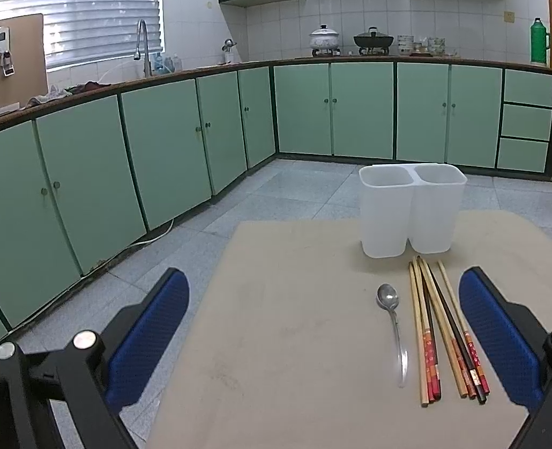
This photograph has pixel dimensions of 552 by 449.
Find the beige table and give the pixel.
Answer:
[301,409]

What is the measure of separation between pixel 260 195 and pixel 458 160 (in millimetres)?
1353

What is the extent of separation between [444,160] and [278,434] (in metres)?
2.193

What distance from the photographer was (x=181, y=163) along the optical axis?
1.689 m

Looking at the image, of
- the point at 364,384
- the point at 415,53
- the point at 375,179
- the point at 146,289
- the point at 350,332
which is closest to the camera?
the point at 364,384

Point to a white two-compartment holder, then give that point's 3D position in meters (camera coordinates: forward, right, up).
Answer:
(411, 210), at (0.428, 0.186, 0.017)

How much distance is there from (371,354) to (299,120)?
229.5 centimetres

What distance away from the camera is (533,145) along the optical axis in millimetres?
1635

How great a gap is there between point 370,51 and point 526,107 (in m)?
1.217

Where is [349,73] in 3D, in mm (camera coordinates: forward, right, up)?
(2054, 491, 1036)

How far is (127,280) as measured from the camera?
134.0 cm

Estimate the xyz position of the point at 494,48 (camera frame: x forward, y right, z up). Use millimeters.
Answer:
(1868, 1673, 1345)

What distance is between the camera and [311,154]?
98.59 inches

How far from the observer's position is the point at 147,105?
4.637 feet

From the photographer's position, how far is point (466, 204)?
5.274 feet

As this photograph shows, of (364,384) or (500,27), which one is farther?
(500,27)

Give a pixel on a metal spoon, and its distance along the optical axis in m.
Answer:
(393, 325), 0.353 m

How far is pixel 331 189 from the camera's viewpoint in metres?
1.982

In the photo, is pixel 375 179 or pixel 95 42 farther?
pixel 95 42

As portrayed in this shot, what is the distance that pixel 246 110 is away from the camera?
214.3 centimetres
